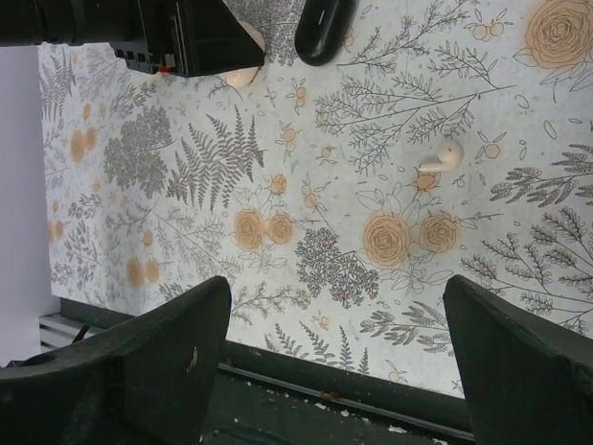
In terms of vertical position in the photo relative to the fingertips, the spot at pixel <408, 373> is further down.
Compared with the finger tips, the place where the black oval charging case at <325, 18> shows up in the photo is higher.
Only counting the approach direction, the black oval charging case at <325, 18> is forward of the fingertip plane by 236 millimetres.
